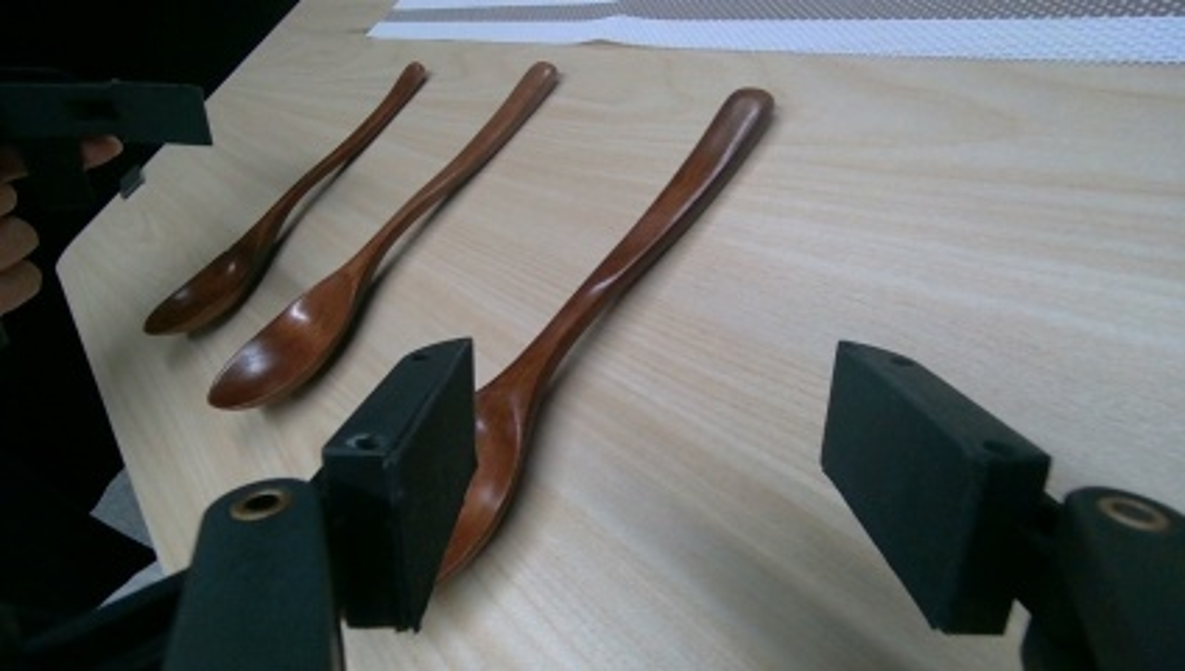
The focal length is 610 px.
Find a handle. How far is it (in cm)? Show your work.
Pixel: (716, 155)
Opposite edges: (529, 381), (765, 94)
Size in the image = √((765 − 529)² + (381 − 94)²) = 372 px
True size ≈ 10.8 cm
Distance from the camera = focal length × true size / size in the image = 610 × 10.8 / 372 = 17.7 cm
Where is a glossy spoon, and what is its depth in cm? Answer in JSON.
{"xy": [286, 353], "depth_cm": 21.9}
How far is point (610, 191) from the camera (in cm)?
20.0
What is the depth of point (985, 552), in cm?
6.5
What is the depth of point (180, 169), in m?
0.448
